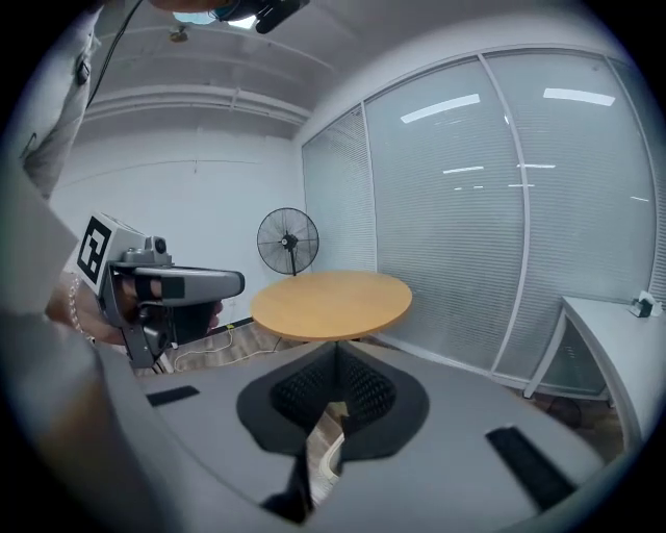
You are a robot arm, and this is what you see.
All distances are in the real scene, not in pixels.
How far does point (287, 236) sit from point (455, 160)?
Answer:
1.71 m
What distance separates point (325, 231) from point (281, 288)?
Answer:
1.00 m
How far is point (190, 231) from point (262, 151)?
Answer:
1.36 m
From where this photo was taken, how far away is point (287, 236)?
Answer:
1.78 m
